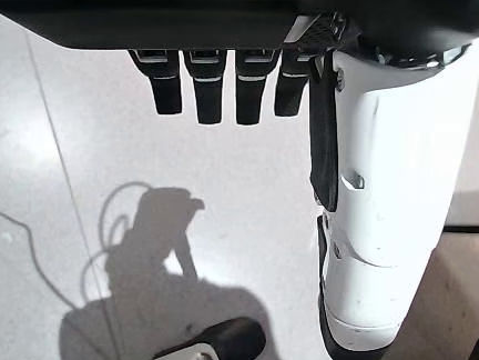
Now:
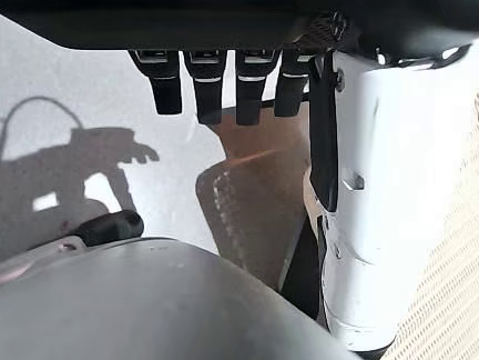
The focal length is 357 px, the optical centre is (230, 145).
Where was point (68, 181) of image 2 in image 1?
[196, 283]
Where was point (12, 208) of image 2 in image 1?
[146, 303]
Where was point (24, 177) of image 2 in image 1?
[160, 274]
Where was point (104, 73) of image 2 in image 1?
[236, 182]
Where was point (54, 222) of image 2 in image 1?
[179, 325]
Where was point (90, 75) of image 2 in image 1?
[224, 182]
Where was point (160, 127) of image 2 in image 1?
[283, 235]
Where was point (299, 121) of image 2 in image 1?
hidden
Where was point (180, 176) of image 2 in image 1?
[300, 288]
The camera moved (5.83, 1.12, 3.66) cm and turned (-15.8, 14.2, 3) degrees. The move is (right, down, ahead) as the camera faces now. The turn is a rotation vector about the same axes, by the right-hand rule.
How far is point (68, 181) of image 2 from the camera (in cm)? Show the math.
Match in image 1: (196, 283)
Lens distortion: small
With the camera's turn undone = (196, 283) rotated by (15.8, -14.2, -3) degrees = (112, 186)
Parallax in x = 112 - 68 = 44 px
Pixels from centre = 112 - 230 = -118 px
Depth = (focal length × move right - pixels from centre × move ahead) / parallax = (357 × 5.83 - (-118) × 3.66) / 44 = (2081.31 - (-431.88)) / 44 = 2513.19 / 44 = 57.1 cm
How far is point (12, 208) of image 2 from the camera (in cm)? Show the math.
Match in image 1: (146, 303)
Lens distortion: small
With the camera's turn undone = (146, 303) rotated by (15.8, -14.2, -3) degrees = (62, 210)
Parallax in x = 62 - 12 = 50 px
Pixels from centre = 62 - 230 = -168 px
Depth = (focal length × move right - pixels from centre × move ahead) / parallax = (357 × 5.83 - (-168) × 3.66) / 50 = (2081.31 - (-614.88)) / 50 = 2696.19 / 50 = 53.9 cm
